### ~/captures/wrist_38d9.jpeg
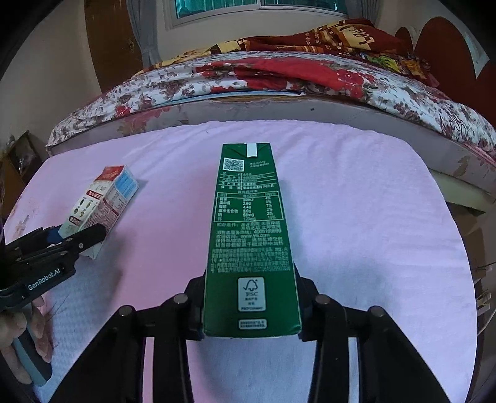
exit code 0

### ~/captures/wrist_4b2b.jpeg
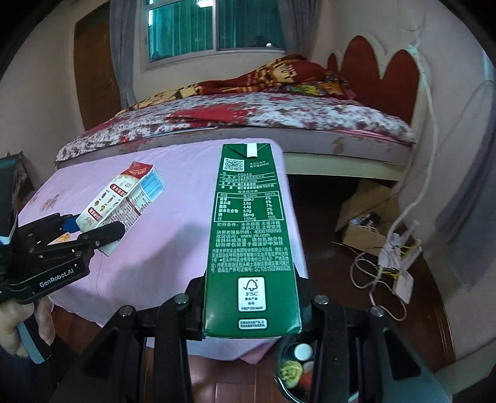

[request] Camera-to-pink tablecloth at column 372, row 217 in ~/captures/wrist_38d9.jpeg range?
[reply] Approximately 14.7 cm
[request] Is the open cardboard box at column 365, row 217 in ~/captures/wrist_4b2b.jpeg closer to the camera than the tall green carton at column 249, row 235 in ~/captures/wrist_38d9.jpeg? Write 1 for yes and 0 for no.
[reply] 0
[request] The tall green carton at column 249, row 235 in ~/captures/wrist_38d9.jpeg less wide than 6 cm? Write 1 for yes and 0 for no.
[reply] 1
